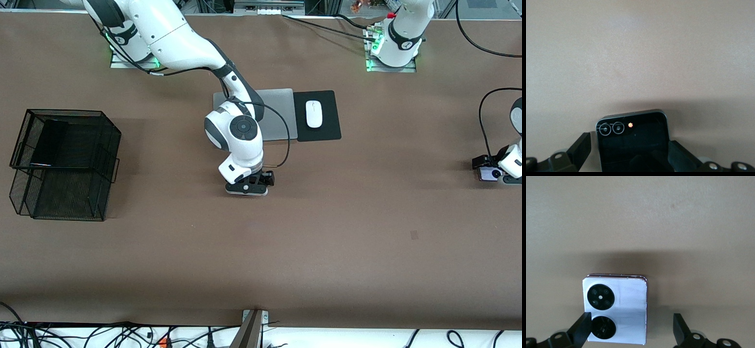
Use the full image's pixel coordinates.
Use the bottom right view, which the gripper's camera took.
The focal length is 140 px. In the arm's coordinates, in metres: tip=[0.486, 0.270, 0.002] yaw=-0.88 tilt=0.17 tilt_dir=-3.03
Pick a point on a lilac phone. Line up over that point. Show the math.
Lilac phone: pixel (615, 310)
Spot straight below the gripper: (632, 316)
Offset right in the image ≈ -0.017 m
Offset up in the image ≈ 0.014 m
Image right, in the arm's axes = (cos(yaw), sin(yaw)) = (cos(-0.88), sin(-0.88)) = (0.637, -0.771)
Image up, in the arm's axes = (-sin(yaw), cos(yaw)) = (0.771, 0.637)
Move = offset right × image right + offset up × image up = -0.017 × (0.637, -0.771) + 0.014 × (0.771, 0.637) = (0.000, 0.022) m
Goal = tip + move = (0.486, 0.270) + (0.000, 0.022) = (0.486, 0.292) m
Length of the move = √(0.000² + 0.022²) = 0.022 m
Lined up to begin with (within 0.02 m)? 0.022 ≥ 0.02, so no
